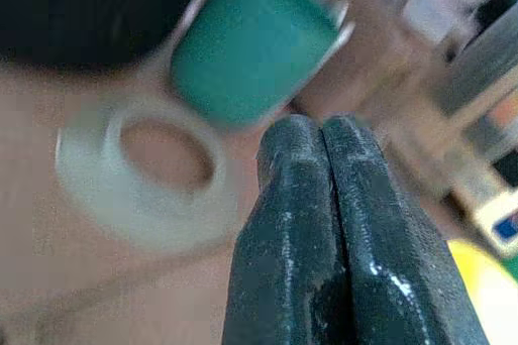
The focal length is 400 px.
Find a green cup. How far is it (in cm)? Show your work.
Pixel: (245, 40)
Edges: (199, 11), (300, 89)
Apparent size = √((300 - 199)² + (89 - 11)²) = 128 px
Real size ≈ 7.6 cm
Depth = focal length · real size / apparent size = 400 · 7.6 / 128 = 23.8 cm
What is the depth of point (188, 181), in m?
0.21
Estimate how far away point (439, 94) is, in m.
0.36
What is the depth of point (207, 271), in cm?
18.7
